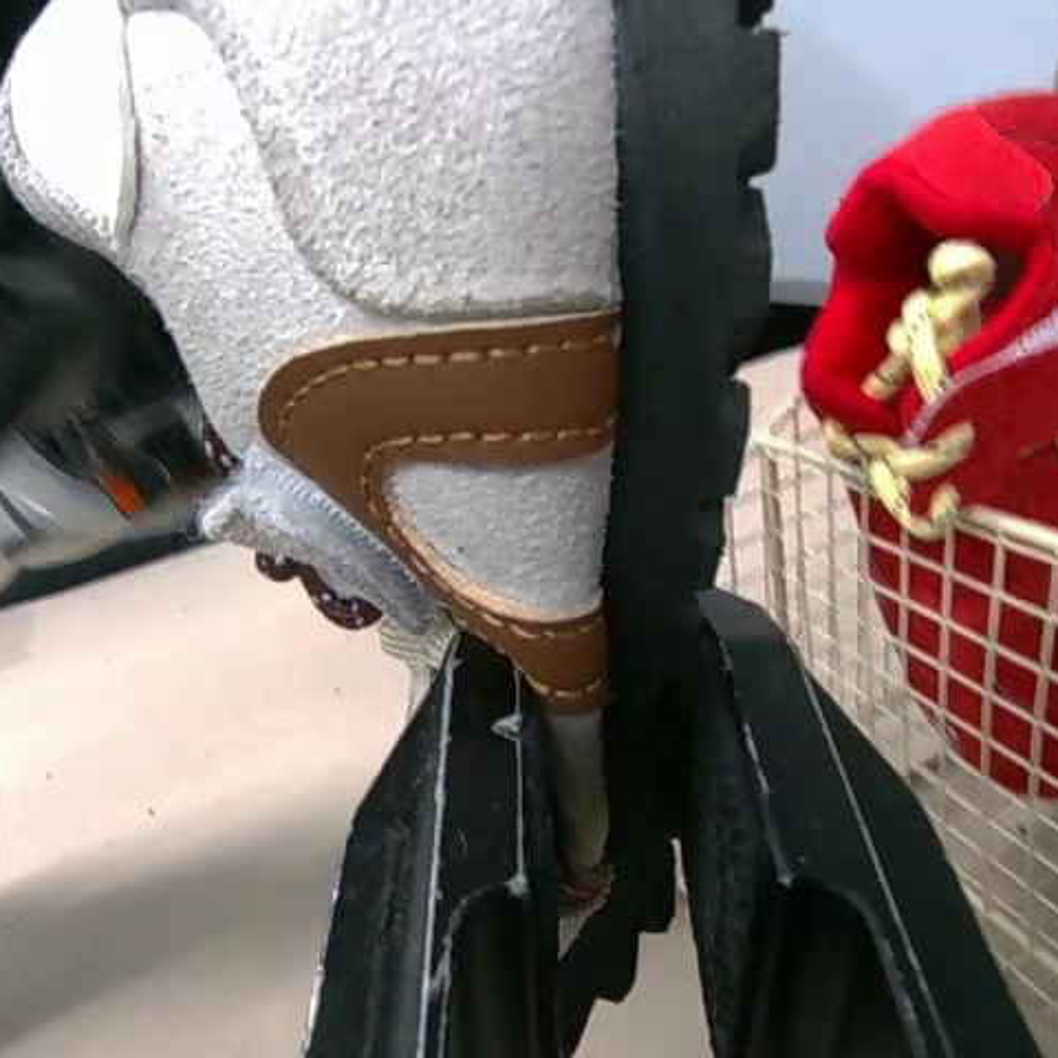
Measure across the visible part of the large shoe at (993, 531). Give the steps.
True size: about 14.7 cm
Edge pixels: (985, 770), (1009, 98)
Size in pixels = sqrt((1009 - 985)^2 + (770 - 98)^2) = 672 px
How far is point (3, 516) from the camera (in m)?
0.22
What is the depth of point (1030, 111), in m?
0.17
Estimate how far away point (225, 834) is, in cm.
34.4
